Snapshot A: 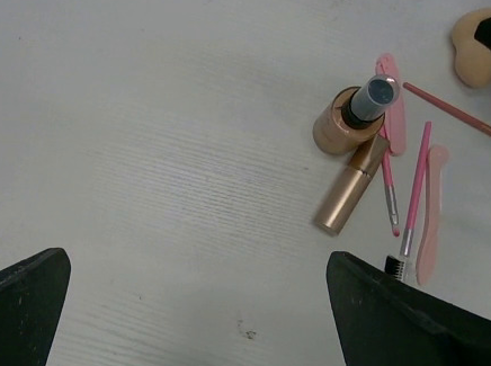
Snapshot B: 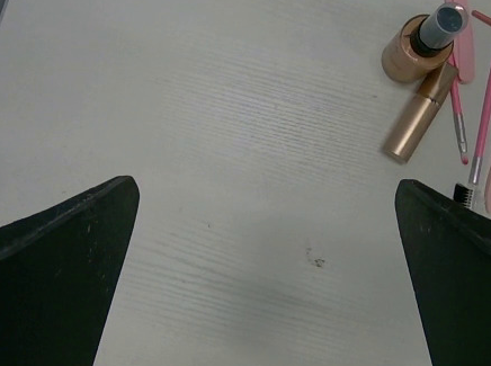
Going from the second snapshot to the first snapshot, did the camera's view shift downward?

No.

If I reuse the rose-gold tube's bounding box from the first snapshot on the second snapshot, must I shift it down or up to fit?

Up.

